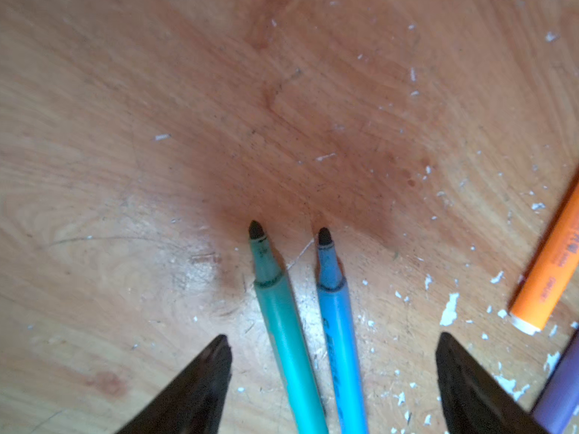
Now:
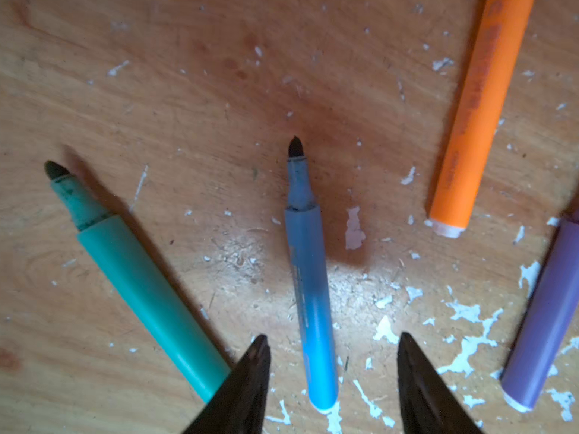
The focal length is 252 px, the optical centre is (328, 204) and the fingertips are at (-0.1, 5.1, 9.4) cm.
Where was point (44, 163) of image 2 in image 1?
[250, 222]
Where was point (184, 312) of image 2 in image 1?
[309, 362]
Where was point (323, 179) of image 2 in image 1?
[441, 268]
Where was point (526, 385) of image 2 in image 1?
out of view
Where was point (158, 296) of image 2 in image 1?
[300, 347]
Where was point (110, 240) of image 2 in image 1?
[282, 295]
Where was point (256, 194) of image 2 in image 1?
[390, 271]
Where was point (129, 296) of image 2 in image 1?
[282, 346]
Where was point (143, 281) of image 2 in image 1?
[294, 334]
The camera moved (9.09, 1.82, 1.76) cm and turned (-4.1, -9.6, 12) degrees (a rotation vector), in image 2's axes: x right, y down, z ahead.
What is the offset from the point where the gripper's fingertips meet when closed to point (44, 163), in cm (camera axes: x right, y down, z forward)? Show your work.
In image 1: (250, 222)
Lens distortion: small
With the camera's turn undone = (250, 222) rotated by (4.1, 9.6, -12) degrees = (298, 215)
Parallax in x = 298 - 44 = 254 px
Pixels from centre = 298 - 328 = -30 px
Depth = (focal length * move right - pixels from centre * move ahead) / parallax = (252 * 9.09 - (-30) * 1.76) / 254 = (2290.68 - (-52.8)) / 254 = 2343.48 / 254 = 9.2 cm
Right of the camera = (x - centre x) * depth / focal length = (44 - 328) * 9.2 / 252 = -10.4 cm
Down from the camera = (y - centre y) * depth / focal length = (163 - 204) * 9.2 / 252 = -1.5 cm
From the fingertips = (right, down, depth) - fingertips = (-10.4, -1.5, 9.2) - (-0.1, 5.1, 9.4) = (-10.3, -6.6, -0.2) cm
Between the fingers? no
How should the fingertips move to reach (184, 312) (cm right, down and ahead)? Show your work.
In image 1: (309, 362)
Lens distortion: small
With the camera's turn undone = (309, 362) rotated by (4.1, 9.6, -12) degrees = (381, 336)
Parallax in x = 381 - 184 = 197 px
Pixels from centre = 381 - 328 = 53 px
Depth = (focal length * move right - pixels from centre * move ahead) / parallax = (252 * 9.09 - 53 * 1.76) / 197 = (2290.68 - 93.28) / 197 = 2197.4 / 197 = 11.2 cm
Right of the camera: about -6.5 cm
Down from the camera: about 4.5 cm
From the fingertips = (right, down, depth) - fingertips = (-6.5, 4.5, 11.2) - (-0.1, 5.1, 9.4) = (-6.4, -0.6, 1.8) cm
Between the fingers? no
